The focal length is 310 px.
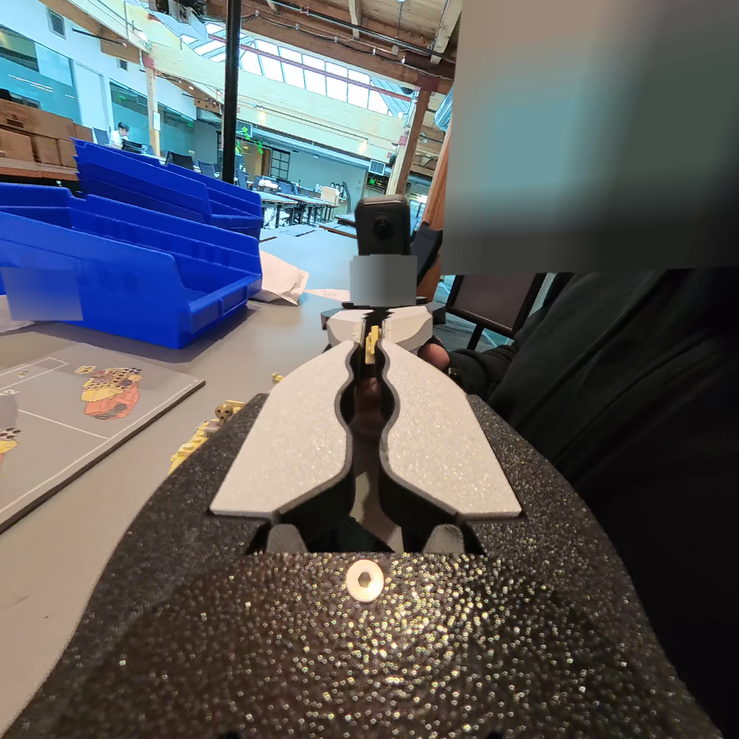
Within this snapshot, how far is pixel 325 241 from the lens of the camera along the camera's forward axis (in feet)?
6.469

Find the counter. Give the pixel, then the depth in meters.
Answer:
(280, 320), 0.481 meters

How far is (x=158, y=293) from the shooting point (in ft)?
0.983

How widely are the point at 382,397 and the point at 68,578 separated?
17.4cm

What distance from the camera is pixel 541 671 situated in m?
0.041

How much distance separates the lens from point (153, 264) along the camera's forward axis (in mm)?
283

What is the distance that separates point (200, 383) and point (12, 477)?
5.20 inches

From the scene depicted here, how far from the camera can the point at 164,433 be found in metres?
0.234

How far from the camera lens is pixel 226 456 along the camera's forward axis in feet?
0.244

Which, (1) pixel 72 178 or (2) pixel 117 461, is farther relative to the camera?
(1) pixel 72 178

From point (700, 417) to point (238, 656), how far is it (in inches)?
8.71

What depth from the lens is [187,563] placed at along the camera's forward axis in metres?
0.054

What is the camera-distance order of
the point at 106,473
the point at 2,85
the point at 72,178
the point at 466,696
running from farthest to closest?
the point at 2,85
the point at 72,178
the point at 106,473
the point at 466,696

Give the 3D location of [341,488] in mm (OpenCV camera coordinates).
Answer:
(-6, 27, 70)

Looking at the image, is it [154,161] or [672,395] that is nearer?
[672,395]

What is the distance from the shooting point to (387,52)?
4356 millimetres

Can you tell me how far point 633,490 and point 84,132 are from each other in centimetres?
330.6

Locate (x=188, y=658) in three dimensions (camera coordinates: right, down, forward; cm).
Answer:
(-2.4, 3.8, 4.1)
